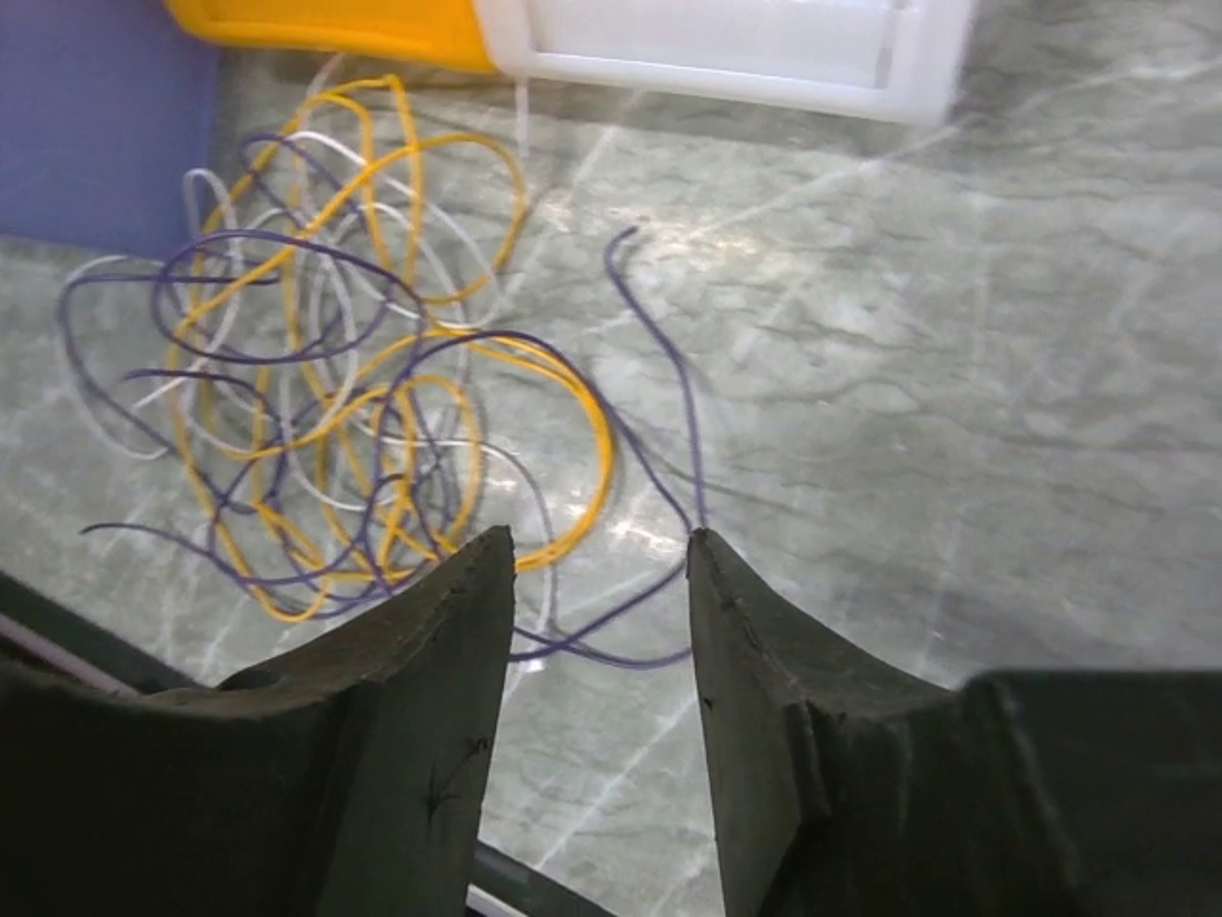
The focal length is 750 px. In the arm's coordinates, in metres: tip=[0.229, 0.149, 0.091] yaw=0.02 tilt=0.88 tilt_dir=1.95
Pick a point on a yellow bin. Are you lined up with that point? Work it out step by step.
Yellow bin: at (413, 29)
Spot straight below the gripper: (718, 499)
Offset right in the image ≈ -0.077 m
Offset up in the image ≈ 0.134 m
Image right, in the arm's axes = (cos(yaw), sin(yaw)) = (cos(0.02), sin(0.02)) = (1.000, 0.020)
Image up, in the arm's axes = (-sin(yaw), cos(yaw)) = (-0.020, 1.000)
Move = offset right · image right + offset up · image up = -0.077 · (1.000, 0.020) + 0.134 · (-0.020, 1.000) = (-0.080, 0.132) m
New position = tip + move = (0.229, 0.149) + (-0.080, 0.132) = (0.149, 0.281) m
Length of the move = √((-0.080)² + 0.132²) = 0.154 m
Lined up (within 0.02 m)? 0.154 ≥ 0.02, so no
